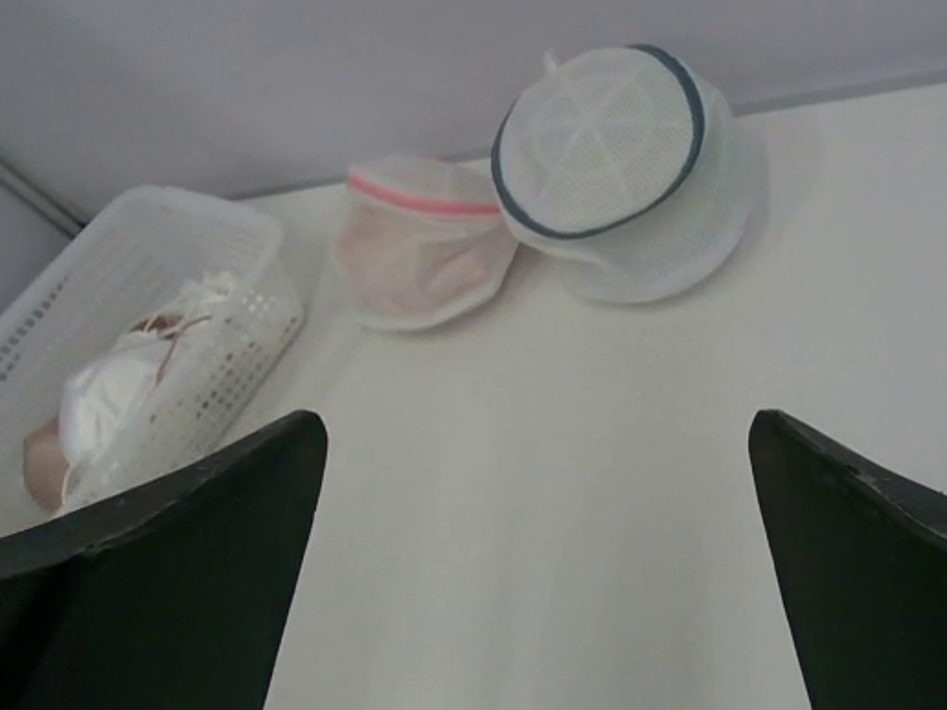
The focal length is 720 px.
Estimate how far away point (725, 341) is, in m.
0.522
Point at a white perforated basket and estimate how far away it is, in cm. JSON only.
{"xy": [159, 238], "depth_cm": 73.6}
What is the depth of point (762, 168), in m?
0.605
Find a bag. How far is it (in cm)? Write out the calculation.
Location: (425, 247)
Edges: (424, 159), (424, 328)
Size in pixels = 328 - 159 = 169 px
Real size ≈ 14.0 cm
Depth = focal length * real size / size in pixels = 720 * 14.0 / 169 = 59.6 cm
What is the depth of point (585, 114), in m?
0.520
